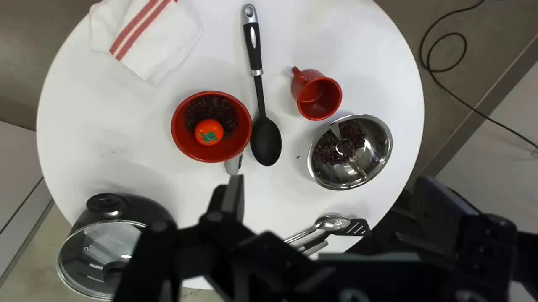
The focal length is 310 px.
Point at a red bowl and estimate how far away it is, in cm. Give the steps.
Position in the image: (212, 148)
Edge pixels: (171, 127), (251, 127)
Span in the image = 251 − 171 = 80 px
Physical span ≈ 16.5 cm
Distance from the camera = focal length × physical span / span in the image = 310 × 16.5 / 80 = 63.9 cm
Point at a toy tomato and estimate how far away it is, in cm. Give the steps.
Position in the image: (209, 132)
Edge pixels: (194, 132), (223, 132)
Span in the image = 223 − 194 = 29 px
Physical span ≈ 6.1 cm
Distance from the camera = focal length × physical span / span in the image = 310 × 6.1 / 29 = 65.2 cm
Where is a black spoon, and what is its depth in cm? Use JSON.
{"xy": [266, 141], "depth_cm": 69.3}
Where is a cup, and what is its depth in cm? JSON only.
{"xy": [312, 94], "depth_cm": 65.2}
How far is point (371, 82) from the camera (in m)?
0.694
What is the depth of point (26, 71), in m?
1.303
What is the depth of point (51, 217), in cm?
152.1
